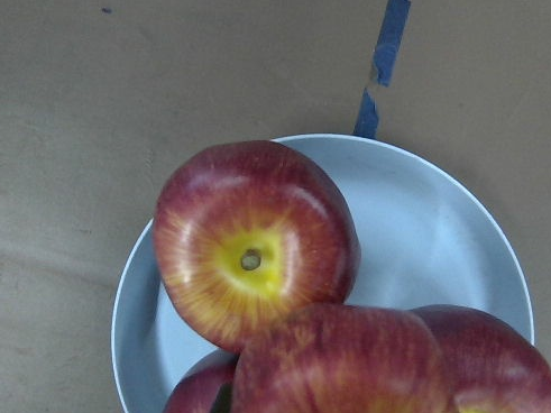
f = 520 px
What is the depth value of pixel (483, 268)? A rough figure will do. 23 cm
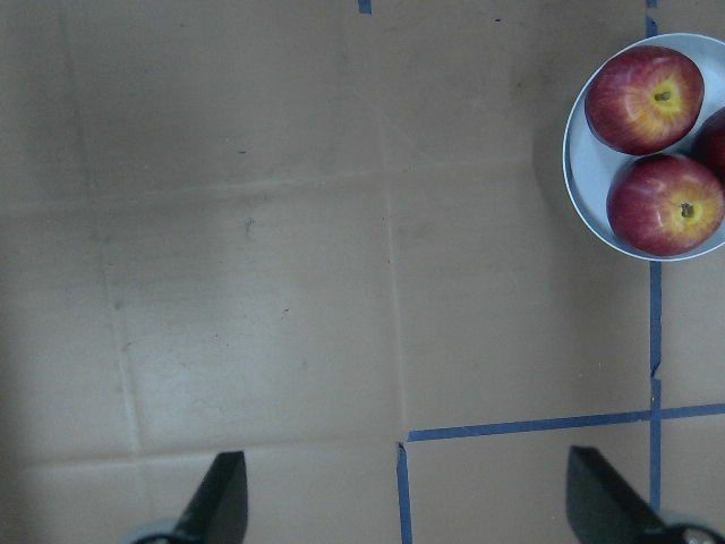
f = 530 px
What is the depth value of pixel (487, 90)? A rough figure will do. 44 cm
